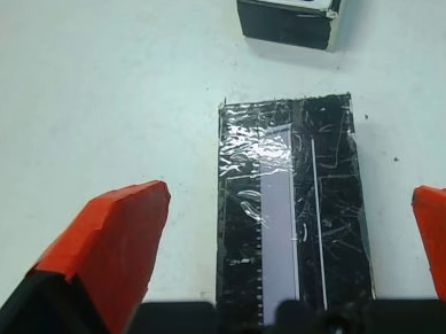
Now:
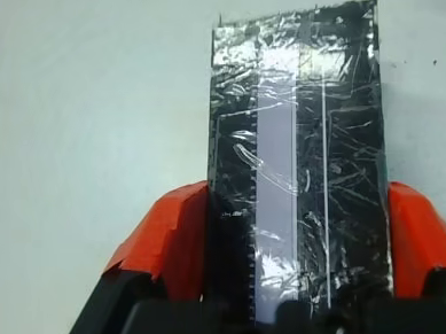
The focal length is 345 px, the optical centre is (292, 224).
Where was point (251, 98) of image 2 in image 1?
moved
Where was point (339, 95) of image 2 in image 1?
moved
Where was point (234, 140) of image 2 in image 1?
moved
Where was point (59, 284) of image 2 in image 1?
[125, 30]
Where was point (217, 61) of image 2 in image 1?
moved
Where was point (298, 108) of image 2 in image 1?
moved
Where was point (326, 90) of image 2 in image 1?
moved
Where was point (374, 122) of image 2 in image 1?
moved
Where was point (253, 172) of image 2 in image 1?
moved
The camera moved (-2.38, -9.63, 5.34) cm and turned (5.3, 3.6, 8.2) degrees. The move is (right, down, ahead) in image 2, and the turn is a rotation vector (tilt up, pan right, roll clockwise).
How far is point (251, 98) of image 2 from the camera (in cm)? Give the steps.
In image 1: it moved, so can't triangulate
Estimated depth ≈ 12.0 cm
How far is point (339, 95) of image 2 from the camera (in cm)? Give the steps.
In image 1: it moved, so can't triangulate
Estimated depth ≈ 11.4 cm
